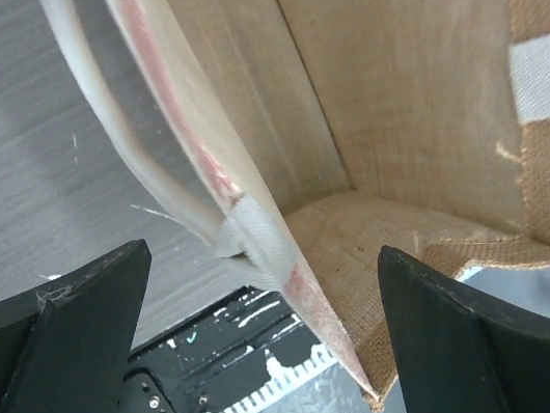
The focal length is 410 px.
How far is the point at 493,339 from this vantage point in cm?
7.6

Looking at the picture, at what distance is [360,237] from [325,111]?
0.611 feet

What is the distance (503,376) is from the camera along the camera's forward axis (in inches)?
2.85

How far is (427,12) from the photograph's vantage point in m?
0.243

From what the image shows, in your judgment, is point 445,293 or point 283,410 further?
point 283,410

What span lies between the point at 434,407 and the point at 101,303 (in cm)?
8.9

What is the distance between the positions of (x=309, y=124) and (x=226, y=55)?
0.104m

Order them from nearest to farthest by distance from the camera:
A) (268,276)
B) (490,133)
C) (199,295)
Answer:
(268,276) < (490,133) < (199,295)

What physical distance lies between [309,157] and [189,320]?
205mm

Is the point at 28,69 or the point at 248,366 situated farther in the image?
the point at 248,366

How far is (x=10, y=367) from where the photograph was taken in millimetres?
69

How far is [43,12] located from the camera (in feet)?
1.105

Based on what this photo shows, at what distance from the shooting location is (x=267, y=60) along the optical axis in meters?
0.388

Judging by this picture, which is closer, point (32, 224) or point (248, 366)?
point (32, 224)

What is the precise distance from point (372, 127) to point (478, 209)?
0.133 meters

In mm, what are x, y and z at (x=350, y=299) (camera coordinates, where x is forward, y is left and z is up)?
(224, -41, -51)

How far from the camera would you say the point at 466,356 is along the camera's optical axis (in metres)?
0.085

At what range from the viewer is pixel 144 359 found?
15.91 inches

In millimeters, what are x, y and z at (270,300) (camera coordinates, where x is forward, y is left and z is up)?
(428, 5, -99)

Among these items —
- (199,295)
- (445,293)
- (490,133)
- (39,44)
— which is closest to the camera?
(445,293)

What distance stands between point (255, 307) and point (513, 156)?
290mm

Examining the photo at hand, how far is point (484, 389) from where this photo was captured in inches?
3.09

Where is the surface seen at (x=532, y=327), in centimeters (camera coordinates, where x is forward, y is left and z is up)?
(7.7, -4.9, -2.3)
